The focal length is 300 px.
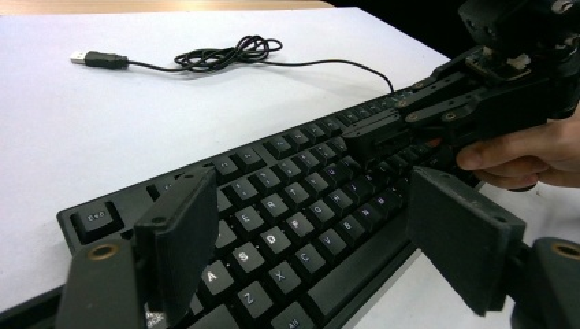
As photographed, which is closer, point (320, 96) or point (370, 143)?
point (370, 143)

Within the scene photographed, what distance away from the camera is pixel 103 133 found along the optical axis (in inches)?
8.22

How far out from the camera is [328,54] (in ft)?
1.347

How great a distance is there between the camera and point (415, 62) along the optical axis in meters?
0.479

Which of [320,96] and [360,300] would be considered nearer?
[360,300]

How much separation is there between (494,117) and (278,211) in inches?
5.53

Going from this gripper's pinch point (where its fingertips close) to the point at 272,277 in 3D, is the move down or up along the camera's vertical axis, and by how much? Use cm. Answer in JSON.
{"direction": "down", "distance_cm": 5.1}

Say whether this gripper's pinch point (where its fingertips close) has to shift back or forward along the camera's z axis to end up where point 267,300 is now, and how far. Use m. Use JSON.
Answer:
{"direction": "forward", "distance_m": 0.031}

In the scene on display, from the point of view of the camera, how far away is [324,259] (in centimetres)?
17.2

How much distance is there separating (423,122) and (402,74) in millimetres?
272

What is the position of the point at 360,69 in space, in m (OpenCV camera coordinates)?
(0.097, -0.128, 0.401)

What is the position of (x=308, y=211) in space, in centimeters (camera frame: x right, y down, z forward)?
(1.3, 3.0, 18.9)

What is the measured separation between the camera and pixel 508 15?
0.154 m

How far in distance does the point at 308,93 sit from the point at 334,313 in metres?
0.225

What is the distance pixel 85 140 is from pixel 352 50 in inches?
14.81

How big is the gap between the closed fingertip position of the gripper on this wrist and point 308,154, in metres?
0.112

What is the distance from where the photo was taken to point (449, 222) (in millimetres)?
80

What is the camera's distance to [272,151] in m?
0.218

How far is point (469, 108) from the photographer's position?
0.174 m

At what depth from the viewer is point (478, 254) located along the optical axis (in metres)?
0.070

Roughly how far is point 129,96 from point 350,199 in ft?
0.645

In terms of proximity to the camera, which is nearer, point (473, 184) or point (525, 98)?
point (525, 98)

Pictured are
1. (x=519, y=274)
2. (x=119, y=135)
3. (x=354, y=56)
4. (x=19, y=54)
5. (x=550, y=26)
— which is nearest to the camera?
(x=519, y=274)

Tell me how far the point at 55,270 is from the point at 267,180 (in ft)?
0.391

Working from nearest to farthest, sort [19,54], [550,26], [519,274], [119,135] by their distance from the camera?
[519,274] → [550,26] → [119,135] → [19,54]

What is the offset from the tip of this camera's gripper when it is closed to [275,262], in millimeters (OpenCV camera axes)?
(-18, 47, 49)

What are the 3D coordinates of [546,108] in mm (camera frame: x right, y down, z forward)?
(151, -32, 172)
